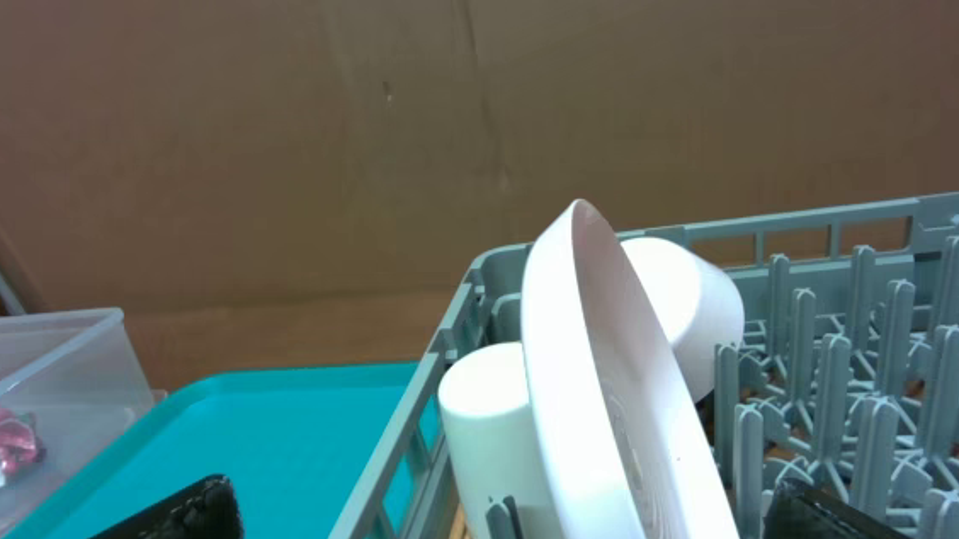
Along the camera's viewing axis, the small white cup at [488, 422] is 24.0 cm out.
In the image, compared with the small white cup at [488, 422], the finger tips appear lower.
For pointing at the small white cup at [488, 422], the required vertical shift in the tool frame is down.
